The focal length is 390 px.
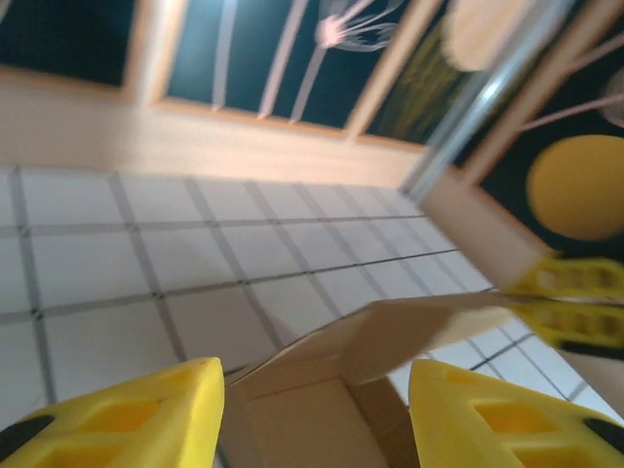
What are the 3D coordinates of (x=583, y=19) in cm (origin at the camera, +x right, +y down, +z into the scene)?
(46.0, -36.6, 64.4)

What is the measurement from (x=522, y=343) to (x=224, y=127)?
1.860ft

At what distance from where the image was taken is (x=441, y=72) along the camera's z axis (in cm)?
67.6

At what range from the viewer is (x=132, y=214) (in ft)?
1.473

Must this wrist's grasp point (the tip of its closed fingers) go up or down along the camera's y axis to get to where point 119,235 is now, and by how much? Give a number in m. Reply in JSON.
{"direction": "up", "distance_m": 0.035}

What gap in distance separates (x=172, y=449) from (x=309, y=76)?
1.781 ft

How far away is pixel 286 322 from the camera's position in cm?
43.2

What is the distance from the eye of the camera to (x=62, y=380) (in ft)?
0.948

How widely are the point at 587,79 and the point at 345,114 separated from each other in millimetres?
415

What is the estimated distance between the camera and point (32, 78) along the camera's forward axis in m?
0.372

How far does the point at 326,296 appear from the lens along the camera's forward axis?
494 mm

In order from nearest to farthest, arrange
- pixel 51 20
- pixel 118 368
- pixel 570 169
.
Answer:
pixel 118 368, pixel 51 20, pixel 570 169

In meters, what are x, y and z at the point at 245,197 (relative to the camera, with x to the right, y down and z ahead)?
(-0.098, -0.058, 0.580)

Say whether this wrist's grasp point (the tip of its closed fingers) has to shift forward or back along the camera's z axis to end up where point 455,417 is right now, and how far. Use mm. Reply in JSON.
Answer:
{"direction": "back", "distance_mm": 28}

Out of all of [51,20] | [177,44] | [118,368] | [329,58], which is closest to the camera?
[118,368]

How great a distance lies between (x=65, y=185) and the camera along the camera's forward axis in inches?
17.23

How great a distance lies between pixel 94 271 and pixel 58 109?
17.9cm

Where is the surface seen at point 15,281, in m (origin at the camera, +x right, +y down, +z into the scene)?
(-0.255, 0.039, 0.330)

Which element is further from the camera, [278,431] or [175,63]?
[175,63]

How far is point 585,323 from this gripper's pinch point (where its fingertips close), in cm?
17.5

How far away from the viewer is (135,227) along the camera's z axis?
43.7 centimetres

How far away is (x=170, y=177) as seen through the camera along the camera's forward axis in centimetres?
53.3

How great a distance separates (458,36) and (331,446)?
0.638 m

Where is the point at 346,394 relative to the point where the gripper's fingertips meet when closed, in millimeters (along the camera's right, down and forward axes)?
(35, 126, 295)

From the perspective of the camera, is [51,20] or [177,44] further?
[177,44]

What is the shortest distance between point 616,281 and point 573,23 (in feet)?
2.214

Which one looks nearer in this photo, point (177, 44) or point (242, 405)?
point (242, 405)
